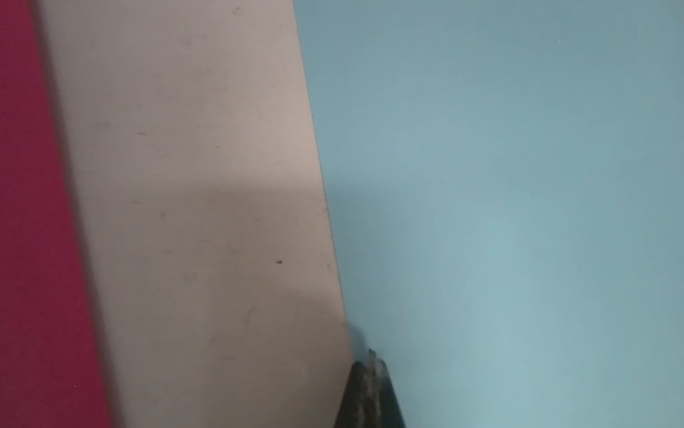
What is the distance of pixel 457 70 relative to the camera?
0.11m

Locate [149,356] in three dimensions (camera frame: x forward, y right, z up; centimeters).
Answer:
(8.3, -5.2, -3.6)

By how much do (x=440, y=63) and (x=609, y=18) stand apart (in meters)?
0.09

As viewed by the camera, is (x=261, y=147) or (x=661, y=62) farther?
(x=661, y=62)

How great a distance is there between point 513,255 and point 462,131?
1.86 inches

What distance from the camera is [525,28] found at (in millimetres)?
113

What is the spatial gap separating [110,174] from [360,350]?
3.44 inches

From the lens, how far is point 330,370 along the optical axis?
0.296 ft

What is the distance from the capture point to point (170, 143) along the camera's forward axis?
8.9 cm

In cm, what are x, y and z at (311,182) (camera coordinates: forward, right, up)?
(9.4, -0.9, 1.0)

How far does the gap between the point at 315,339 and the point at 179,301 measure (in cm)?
4.1

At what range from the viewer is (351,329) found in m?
0.09

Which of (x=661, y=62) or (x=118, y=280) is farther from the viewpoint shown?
(x=661, y=62)

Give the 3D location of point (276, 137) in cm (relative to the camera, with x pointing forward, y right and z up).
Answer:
(9.4, -2.1, 2.3)

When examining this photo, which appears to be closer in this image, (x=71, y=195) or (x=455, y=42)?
(x=71, y=195)

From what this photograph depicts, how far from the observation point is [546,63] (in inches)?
4.43

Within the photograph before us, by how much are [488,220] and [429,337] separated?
0.04 metres

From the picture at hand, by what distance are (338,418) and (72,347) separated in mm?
70

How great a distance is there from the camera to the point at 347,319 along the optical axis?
0.09 meters

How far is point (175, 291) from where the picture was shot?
0.09 metres

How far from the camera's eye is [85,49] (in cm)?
8.7
